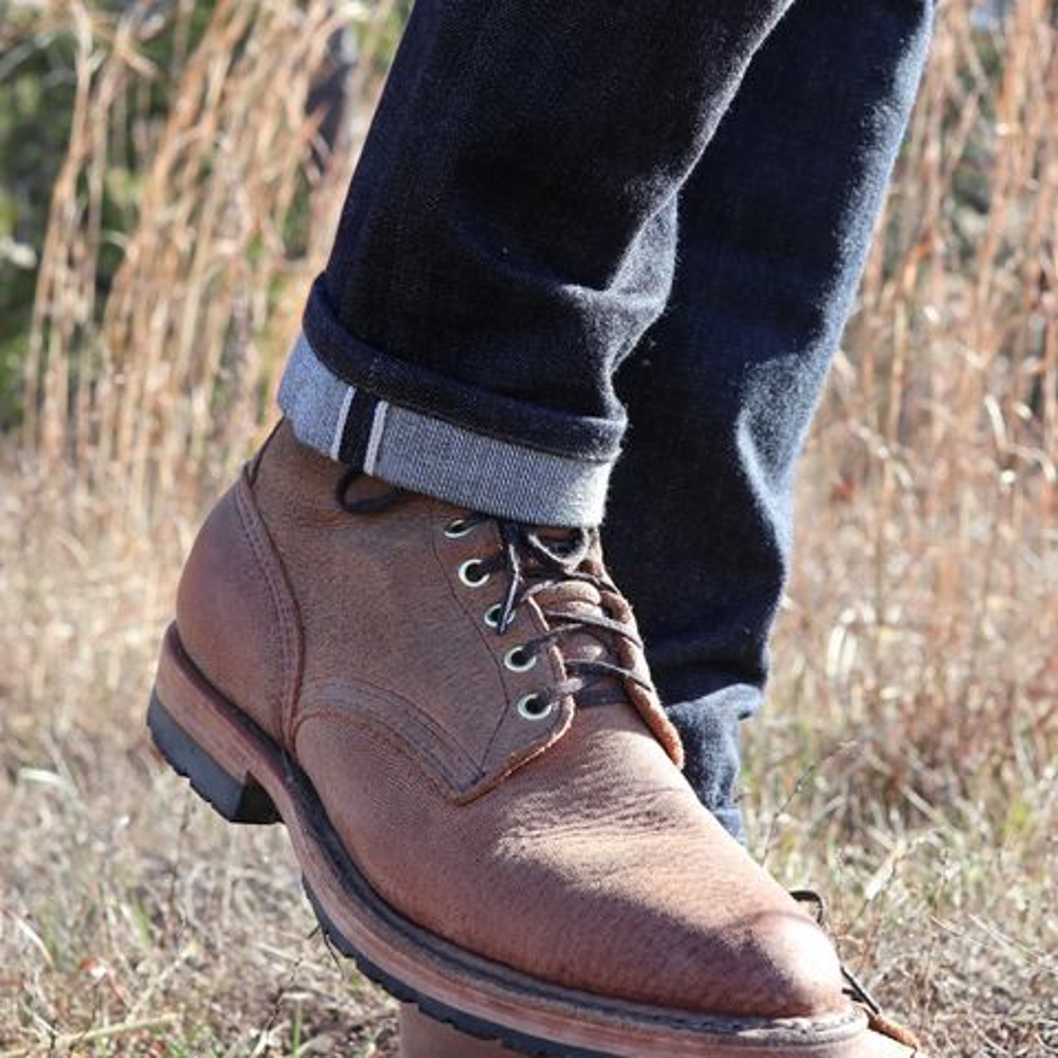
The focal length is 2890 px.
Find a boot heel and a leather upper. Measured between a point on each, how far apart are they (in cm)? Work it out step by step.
Boot heel: pixel (208, 772), depth ≈ 101.3 cm
Leather upper: pixel (474, 761), depth ≈ 92.3 cm
Gap in the image plane ≈ 9.6 cm
Depth gap = 101.3 - 92.3 = 9.0 cm
Total distance = √(gap in the image plane² + depth gap²) = √(9.6² + 9.0²) = 13.2 cm
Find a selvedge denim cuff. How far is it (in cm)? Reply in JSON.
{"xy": [435, 452], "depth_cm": 93.7}
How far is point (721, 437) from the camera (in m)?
1.025
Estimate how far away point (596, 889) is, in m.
0.886
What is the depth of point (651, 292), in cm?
94.7
